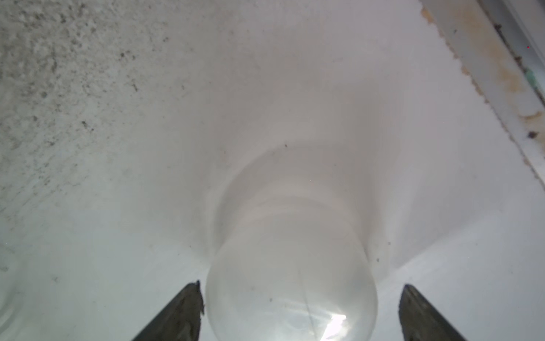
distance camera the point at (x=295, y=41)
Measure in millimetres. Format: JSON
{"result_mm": 91}
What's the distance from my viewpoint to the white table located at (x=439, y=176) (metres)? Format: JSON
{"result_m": 0.092}
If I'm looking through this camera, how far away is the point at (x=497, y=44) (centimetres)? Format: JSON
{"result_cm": 9.2}
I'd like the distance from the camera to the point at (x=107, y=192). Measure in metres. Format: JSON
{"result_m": 0.118}
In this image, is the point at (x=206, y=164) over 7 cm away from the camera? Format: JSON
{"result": true}
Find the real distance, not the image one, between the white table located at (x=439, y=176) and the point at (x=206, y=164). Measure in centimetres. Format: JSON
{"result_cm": 9.5}
